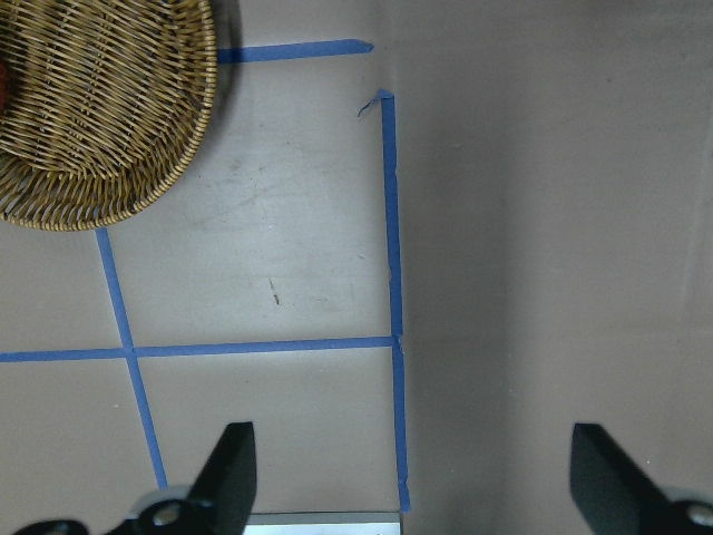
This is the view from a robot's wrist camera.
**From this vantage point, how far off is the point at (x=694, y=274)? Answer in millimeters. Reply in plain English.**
The range from the camera to the point at (x=694, y=274) is 416mm.

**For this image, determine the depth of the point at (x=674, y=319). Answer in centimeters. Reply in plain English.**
In this image, the depth of the point at (x=674, y=319) is roughly 43.0cm.

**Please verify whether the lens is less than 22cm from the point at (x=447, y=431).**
No

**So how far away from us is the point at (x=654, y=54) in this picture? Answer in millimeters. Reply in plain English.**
The estimated depth of the point at (x=654, y=54) from the camera is 360mm.

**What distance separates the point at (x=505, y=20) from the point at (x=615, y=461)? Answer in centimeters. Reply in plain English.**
The actual distance between the point at (x=505, y=20) and the point at (x=615, y=461) is close to 32.0cm.

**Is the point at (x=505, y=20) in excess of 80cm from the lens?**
No

